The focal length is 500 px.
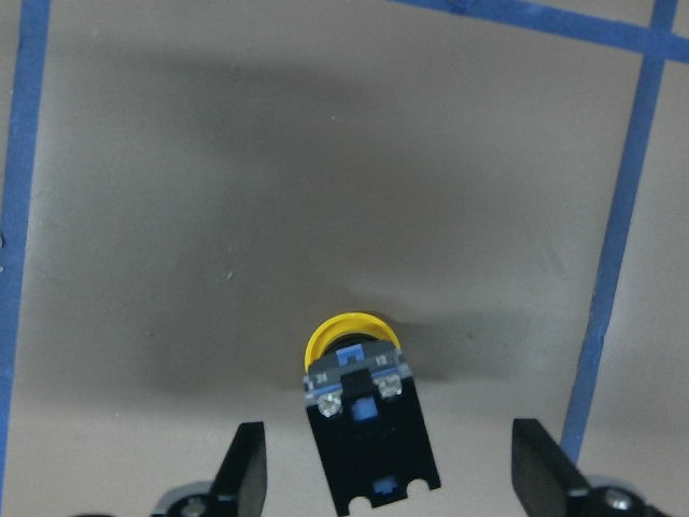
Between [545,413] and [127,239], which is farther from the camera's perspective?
[545,413]

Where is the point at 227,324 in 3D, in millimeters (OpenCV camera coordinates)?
(-48, 26, 201)

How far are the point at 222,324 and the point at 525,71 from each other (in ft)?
0.518

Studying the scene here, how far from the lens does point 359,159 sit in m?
0.198

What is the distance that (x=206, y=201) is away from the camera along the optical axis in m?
0.195

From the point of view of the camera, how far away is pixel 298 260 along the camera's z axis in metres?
0.200

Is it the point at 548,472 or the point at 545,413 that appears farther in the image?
the point at 545,413

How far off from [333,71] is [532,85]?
80 millimetres

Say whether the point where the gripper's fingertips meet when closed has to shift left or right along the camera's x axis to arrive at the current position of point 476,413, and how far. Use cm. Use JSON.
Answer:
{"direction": "right", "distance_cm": 4.3}

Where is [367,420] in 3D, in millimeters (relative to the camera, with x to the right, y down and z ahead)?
(5, 42, 130)

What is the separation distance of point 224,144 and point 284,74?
3.6 cm

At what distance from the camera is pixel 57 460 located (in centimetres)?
20.2

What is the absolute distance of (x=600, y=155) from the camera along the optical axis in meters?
0.205

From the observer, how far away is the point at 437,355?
209 mm

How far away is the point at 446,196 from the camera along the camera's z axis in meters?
0.202

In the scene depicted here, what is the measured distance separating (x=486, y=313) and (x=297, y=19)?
0.455ft

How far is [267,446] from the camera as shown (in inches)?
8.18

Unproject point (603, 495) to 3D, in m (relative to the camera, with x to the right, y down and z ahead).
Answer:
(0.055, 0.050, 0.106)

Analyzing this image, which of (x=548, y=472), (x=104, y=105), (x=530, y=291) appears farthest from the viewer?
(x=530, y=291)

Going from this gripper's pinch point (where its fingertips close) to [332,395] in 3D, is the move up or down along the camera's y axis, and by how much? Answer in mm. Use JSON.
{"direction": "up", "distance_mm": 21}

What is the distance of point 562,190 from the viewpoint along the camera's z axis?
0.674 ft

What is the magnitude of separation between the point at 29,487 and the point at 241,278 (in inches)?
4.80

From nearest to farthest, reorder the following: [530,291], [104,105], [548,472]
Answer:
[548,472]
[104,105]
[530,291]

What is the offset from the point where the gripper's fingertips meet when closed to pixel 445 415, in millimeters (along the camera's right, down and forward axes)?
(29, 8, 52)

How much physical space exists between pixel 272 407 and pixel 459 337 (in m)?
0.083

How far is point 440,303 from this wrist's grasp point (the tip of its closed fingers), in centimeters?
6.7

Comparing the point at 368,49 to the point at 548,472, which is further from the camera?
the point at 368,49
